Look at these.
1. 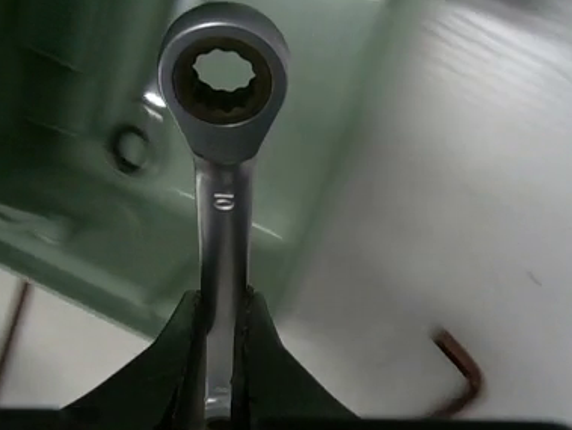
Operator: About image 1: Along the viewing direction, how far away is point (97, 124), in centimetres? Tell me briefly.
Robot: 31 cm.
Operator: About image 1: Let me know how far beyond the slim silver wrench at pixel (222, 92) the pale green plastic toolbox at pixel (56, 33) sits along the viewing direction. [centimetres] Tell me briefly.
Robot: The pale green plastic toolbox at pixel (56, 33) is 19 cm farther back.
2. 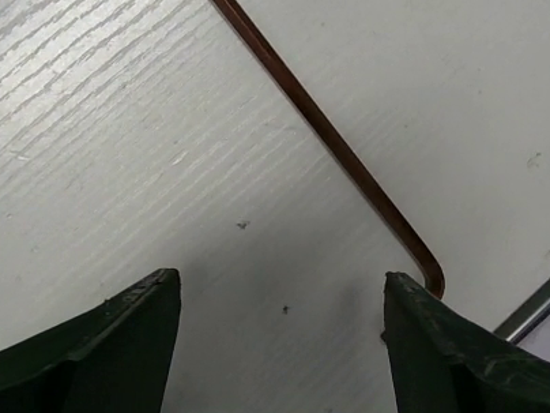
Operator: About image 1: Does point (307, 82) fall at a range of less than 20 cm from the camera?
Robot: No.
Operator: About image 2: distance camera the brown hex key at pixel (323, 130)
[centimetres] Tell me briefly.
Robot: Approximately 18 cm.
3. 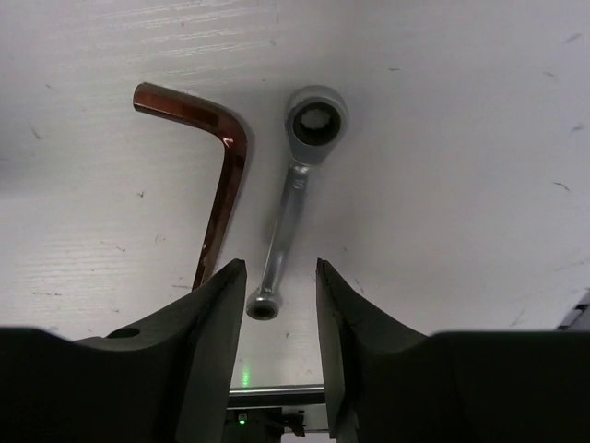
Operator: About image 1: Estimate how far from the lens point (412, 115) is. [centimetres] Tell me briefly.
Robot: I'd estimate 28 cm.
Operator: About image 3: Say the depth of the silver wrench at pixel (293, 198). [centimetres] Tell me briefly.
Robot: It's 16 cm away.
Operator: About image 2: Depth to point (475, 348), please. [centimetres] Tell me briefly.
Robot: It's roughly 9 cm from the lens.
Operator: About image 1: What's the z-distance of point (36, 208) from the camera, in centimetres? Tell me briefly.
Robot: Estimated at 25 cm.
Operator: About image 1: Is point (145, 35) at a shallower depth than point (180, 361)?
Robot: No.
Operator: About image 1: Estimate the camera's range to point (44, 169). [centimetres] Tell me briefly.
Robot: Roughly 30 cm.
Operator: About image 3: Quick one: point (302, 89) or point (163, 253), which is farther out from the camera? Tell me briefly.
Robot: The farther one is point (163, 253).
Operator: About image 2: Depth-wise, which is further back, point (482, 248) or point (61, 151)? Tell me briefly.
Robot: Point (482, 248) sits farther back.
